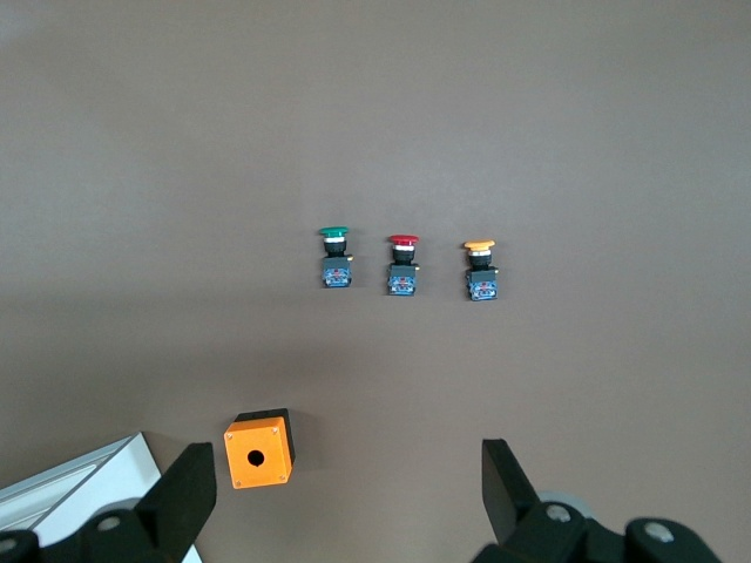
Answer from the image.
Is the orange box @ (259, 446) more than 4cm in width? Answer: yes
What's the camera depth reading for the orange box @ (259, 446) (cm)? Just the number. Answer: 58.5
